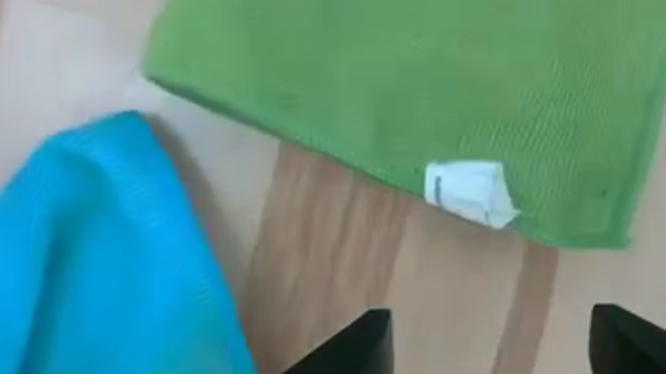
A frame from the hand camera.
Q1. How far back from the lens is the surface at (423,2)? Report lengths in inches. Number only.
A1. 8.1

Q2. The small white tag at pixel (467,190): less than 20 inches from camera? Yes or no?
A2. Yes.

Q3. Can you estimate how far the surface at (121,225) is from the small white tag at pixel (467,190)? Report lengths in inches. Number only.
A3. 4.0

